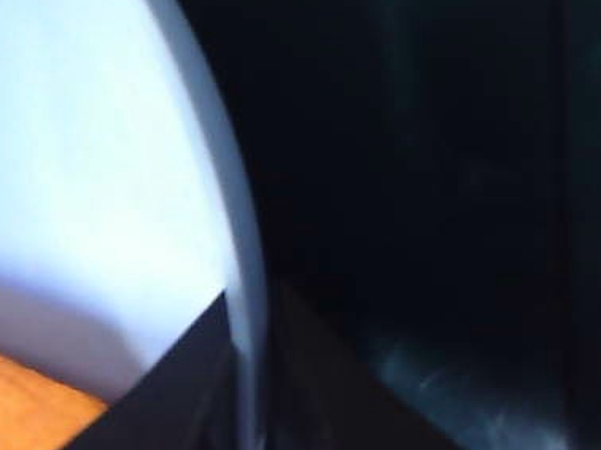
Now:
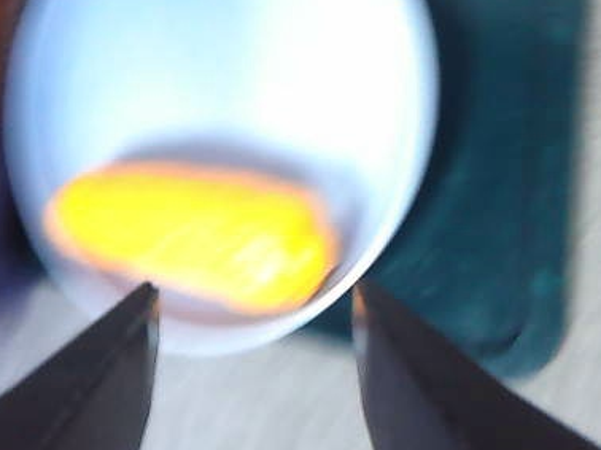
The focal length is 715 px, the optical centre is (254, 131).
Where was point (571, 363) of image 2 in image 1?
out of view
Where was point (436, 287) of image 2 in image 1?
out of view
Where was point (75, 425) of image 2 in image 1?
on the gripper
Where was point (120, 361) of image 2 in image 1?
on the gripper
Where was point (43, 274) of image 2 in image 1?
out of view
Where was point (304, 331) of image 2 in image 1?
out of view
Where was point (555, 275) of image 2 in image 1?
out of view
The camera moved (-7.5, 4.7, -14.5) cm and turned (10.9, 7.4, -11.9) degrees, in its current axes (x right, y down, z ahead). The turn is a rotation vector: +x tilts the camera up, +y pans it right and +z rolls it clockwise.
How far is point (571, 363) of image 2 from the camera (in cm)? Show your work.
Match in image 1: out of view, so can't triangulate
Depth by eye ≈ 24.0 cm
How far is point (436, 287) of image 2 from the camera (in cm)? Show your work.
Match in image 1: out of view, so can't triangulate
Depth by eye ≈ 26.1 cm
